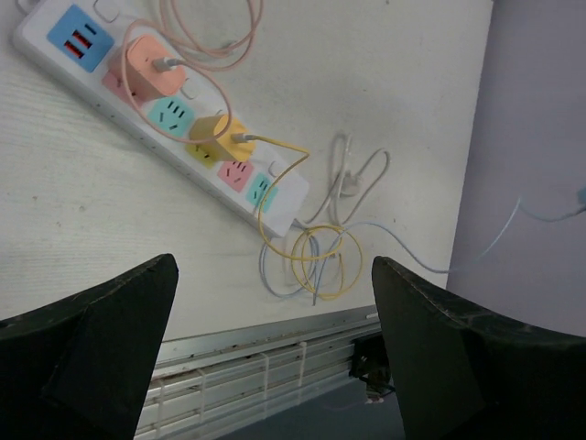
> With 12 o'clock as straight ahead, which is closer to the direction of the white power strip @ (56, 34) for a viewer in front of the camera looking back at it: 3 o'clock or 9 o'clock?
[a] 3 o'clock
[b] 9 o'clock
a
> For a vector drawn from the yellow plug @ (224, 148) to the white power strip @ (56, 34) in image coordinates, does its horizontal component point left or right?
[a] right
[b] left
b
